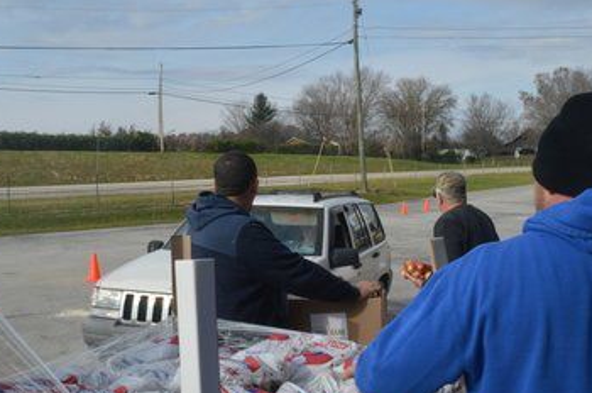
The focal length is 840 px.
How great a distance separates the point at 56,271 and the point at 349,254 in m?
10.3

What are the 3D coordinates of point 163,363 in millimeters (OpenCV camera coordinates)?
(-496, 623, 3120)

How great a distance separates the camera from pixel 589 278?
1.81m

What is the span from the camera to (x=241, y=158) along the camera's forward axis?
4.27 m

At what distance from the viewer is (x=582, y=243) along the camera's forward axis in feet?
6.01

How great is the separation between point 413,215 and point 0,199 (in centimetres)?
1443

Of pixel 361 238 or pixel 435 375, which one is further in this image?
pixel 361 238

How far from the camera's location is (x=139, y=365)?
3120mm

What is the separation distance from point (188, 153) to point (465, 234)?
52.0 meters

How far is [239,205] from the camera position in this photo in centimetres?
421

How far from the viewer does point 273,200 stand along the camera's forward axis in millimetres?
8817

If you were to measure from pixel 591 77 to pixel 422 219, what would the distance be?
56.6 m

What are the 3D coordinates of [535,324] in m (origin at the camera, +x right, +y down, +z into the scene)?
(0.49, 0.26, 1.78)

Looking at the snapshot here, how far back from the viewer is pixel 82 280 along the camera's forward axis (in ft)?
45.9

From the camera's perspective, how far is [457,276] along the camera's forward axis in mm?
1851

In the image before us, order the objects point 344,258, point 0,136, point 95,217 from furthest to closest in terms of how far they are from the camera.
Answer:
point 0,136 > point 95,217 > point 344,258

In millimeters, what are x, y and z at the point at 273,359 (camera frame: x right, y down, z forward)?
(-84, 594, 3063)

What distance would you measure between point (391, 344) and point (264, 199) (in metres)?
7.06

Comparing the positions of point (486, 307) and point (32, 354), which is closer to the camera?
point (486, 307)

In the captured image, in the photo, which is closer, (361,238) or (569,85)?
(361,238)

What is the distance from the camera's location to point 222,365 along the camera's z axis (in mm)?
2965

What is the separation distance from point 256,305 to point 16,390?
1.31 meters

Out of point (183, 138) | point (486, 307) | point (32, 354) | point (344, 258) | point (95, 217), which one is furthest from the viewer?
point (183, 138)
